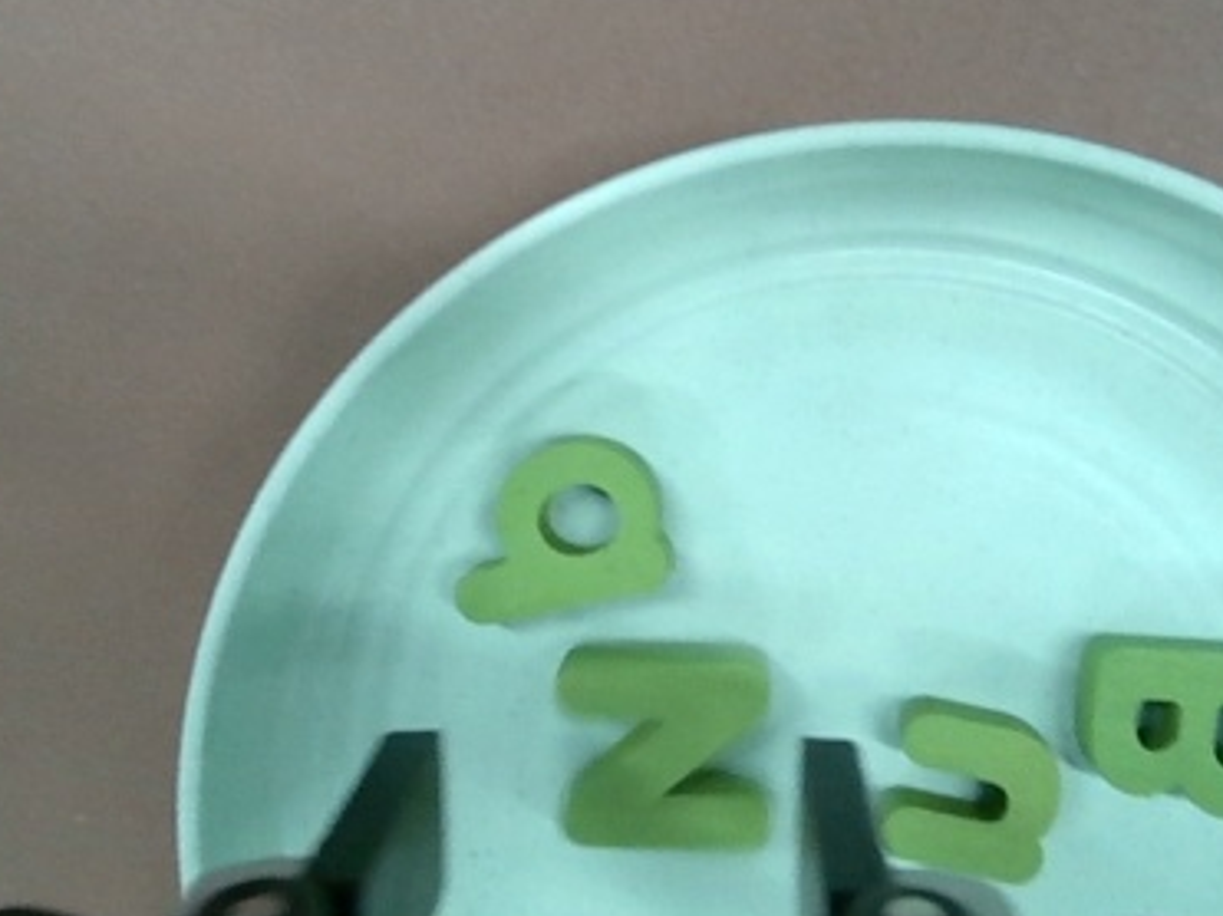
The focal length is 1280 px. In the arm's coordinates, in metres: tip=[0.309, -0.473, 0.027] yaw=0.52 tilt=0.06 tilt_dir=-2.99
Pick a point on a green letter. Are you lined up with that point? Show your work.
Green letter: at (693, 700)
Where the gripper would land: (638, 771)
Offset right in the image ≈ 0.008 m
Offset up in the image ≈ 0.010 m
Image right, in the arm's axes = (cos(yaw), sin(yaw)) = (cos(0.52), sin(0.52)) = (0.868, 0.497)
Image up, in the arm's axes = (-sin(yaw), cos(yaw)) = (-0.497, 0.868)
Move = offset right × image right + offset up × image up = 0.008 × (0.868, 0.497) + 0.010 × (-0.497, 0.868) = (0.002, 0.013) m
Target = tip + move = (0.309, -0.473) + (0.002, 0.013) = (0.311, -0.460) m
Distance to move = √(0.002² + 0.013²) = 0.013 m
Lined up (within 0.02 m)? 0.013 < 0.02, so yes
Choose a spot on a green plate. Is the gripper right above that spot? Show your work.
Green plate: at (977, 397)
Where the gripper would land: (638, 771)
Offset right in the image ≈ 0.051 m
Offset up in the image ≈ 0.054 m
Image right, in the arm's axes = (cos(yaw), sin(yaw)) = (cos(0.52), sin(0.52)) = (0.868, 0.497)
Image up, in the arm's axes = (-sin(yaw), cos(yaw)) = (-0.497, 0.868)
Move = offset right × image right + offset up × image up = 0.051 × (0.868, 0.497) + 0.054 × (-0.497, 0.868) = (0.017, 0.072) m
Target = tip + move = (0.309, -0.473) + (0.017, 0.072) = (0.326, -0.401) m
Distance to move = √(0.017² + 0.072²) = 0.074 m
Lined up (within 0.02 m)? 0.074 ≥ 0.02, so no
